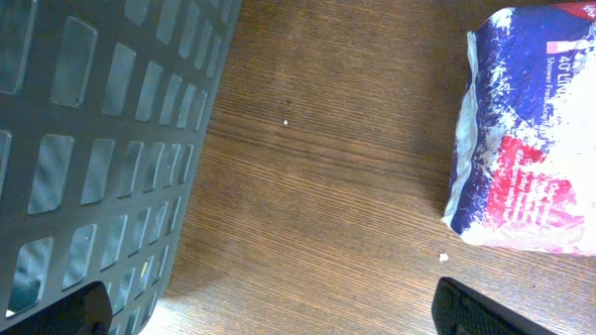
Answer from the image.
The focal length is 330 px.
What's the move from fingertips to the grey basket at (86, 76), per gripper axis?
Go 0.064 m left, 0.056 m up and 0.045 m forward.
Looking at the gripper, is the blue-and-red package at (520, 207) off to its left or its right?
Right, that's it.
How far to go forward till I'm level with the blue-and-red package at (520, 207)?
Close to 0.079 m.
